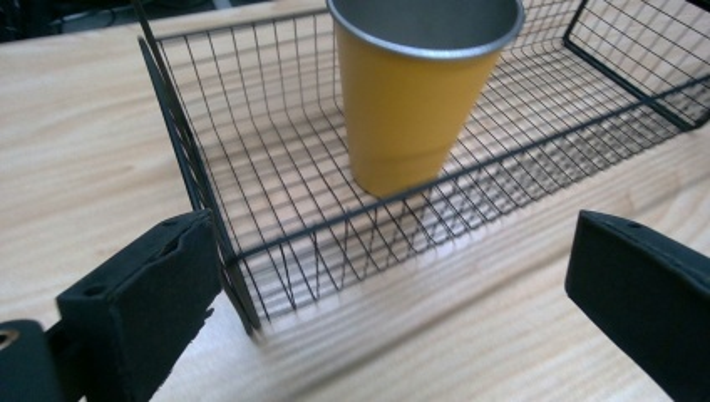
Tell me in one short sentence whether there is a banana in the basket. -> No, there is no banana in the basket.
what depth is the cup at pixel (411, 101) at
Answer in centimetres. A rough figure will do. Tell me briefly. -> Maybe 15 centimeters.
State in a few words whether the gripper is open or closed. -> Open, holding nothing
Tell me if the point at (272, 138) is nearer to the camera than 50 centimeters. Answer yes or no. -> Yes.
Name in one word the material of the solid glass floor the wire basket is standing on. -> Wood
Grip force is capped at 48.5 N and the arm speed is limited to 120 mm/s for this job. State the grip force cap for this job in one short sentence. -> The grip force is capped at 48.5 N.
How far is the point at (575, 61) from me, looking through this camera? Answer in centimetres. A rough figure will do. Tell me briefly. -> Looks like 34 centimeters.
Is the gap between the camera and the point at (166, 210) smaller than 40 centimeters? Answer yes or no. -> Yes.
